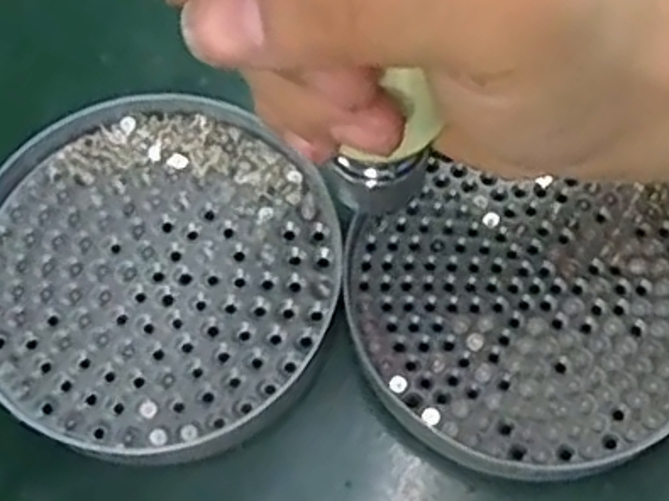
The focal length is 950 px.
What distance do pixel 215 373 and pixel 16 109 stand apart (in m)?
0.117

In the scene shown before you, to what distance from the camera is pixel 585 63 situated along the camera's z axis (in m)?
0.187

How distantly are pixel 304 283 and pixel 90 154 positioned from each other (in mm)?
83

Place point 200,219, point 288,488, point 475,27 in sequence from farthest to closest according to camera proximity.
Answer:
1. point 200,219
2. point 288,488
3. point 475,27

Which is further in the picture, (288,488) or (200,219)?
(200,219)

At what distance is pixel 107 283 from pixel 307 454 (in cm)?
8.2

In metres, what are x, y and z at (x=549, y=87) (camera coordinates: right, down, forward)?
(0.042, -0.032, 0.186)

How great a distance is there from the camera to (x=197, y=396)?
282 mm

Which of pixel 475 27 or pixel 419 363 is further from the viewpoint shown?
pixel 419 363

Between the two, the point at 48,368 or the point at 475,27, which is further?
the point at 48,368

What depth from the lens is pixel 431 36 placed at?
0.576 feet

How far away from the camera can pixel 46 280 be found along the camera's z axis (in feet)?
0.978

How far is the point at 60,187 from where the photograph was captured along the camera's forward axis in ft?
1.016

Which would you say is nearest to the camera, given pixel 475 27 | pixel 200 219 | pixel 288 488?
pixel 475 27

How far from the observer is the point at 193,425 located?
0.279 metres

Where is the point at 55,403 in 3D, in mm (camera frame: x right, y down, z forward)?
(-83, 46, 282)

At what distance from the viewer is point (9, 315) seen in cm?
29.4

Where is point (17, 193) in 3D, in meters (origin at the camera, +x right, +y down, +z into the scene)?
(-0.101, -0.018, 0.310)

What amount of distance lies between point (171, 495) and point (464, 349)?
9.7cm

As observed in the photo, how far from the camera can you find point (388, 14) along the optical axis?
0.173 m

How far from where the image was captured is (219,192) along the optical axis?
1.010 feet

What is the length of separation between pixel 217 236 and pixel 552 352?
11.0 centimetres

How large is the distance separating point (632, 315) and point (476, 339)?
0.157 feet
